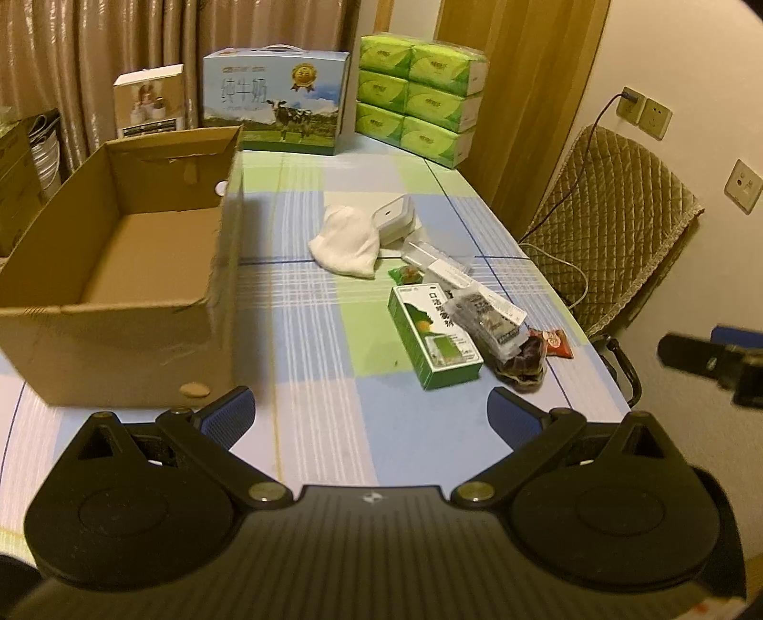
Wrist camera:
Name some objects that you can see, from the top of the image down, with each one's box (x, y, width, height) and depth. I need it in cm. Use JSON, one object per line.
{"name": "green tissue pack", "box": [359, 33, 61, 45], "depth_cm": 60.7}
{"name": "green tissue pack", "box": [408, 42, 80, 55], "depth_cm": 54.8}
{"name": "blue milk carton box", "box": [203, 46, 147, 109], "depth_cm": 57.2}
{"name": "brown white product box", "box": [113, 64, 73, 74], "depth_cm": 47.0}
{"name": "green tissue pack", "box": [358, 70, 51, 44], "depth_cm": 66.8}
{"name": "green tissue pack", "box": [405, 83, 77, 50], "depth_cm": 61.6}
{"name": "green tissue pack", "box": [355, 102, 48, 44], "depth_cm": 72.6}
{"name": "green tissue pack", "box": [400, 116, 74, 52], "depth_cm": 67.6}
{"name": "brown quilted chair", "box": [522, 126, 182, 212], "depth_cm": 67.8}
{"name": "open cardboard box", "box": [0, 127, 243, 280], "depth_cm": 34.7}
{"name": "white cloth cap", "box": [308, 205, 72, 74], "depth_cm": 42.7}
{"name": "green wrapped candy", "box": [388, 265, 35, 21], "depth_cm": 42.5}
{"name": "green tissue pack", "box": [388, 284, 95, 106], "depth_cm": 32.3}
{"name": "clear plastic food package", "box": [444, 286, 84, 78], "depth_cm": 32.5}
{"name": "red snack packet", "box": [530, 329, 44, 30], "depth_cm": 37.8}

